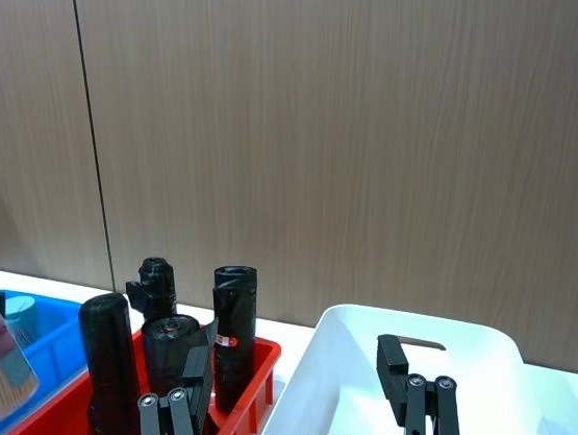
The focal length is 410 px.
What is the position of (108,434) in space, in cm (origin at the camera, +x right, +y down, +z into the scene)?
(-17.3, 20.8, 38.5)

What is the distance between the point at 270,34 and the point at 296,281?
1.145 feet

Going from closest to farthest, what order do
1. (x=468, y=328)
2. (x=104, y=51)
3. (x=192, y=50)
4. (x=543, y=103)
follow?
(x=468, y=328) → (x=543, y=103) → (x=192, y=50) → (x=104, y=51)

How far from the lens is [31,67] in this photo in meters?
0.659

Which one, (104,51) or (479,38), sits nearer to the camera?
(479,38)

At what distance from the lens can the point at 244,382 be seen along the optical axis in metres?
0.446

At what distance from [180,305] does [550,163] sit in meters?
0.581

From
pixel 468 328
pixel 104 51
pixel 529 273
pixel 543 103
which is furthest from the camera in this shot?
pixel 104 51

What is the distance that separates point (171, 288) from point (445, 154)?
1.211ft

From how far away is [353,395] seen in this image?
0.484 m

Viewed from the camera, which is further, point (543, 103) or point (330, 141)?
point (330, 141)

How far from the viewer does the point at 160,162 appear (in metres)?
0.639

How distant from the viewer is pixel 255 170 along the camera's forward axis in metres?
0.596

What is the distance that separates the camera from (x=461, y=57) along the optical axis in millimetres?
477

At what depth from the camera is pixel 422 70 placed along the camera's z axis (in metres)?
0.494

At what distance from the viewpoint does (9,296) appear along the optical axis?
57.5 centimetres

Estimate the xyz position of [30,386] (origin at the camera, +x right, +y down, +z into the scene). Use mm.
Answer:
(-162, 106, 252)

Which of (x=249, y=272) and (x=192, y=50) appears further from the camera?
(x=192, y=50)

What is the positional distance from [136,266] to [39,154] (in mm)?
257

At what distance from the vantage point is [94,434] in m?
0.391

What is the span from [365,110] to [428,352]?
0.302 metres

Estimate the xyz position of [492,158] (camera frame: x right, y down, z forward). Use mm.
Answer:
(246, -72, 498)

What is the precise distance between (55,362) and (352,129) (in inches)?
18.47
